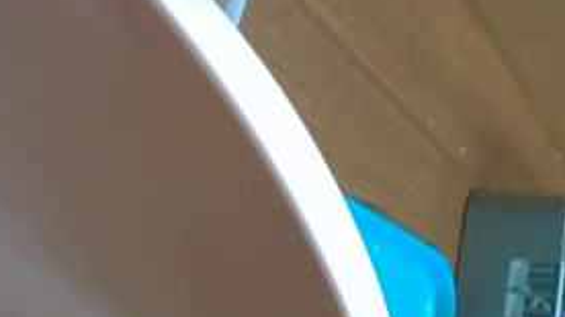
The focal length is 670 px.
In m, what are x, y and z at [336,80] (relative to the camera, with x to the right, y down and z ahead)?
(0.040, -0.054, 0.473)

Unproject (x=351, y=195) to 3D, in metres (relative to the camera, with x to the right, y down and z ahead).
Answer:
(0.051, 0.027, 0.483)

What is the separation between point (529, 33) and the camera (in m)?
0.680

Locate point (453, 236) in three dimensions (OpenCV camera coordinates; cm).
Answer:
(16.4, 7.4, 61.8)

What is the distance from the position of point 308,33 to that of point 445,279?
0.843 ft

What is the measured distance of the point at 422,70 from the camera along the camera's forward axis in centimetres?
57.2

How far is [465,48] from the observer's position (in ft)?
2.103

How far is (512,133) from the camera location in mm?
744

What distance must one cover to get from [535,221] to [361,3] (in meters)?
0.266

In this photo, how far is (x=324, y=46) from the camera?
18.12 inches

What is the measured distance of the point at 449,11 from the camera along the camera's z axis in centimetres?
61.2

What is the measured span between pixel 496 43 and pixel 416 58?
0.619 feet

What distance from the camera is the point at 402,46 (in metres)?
0.543

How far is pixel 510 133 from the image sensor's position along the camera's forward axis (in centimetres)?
73.8

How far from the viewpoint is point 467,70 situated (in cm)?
64.5
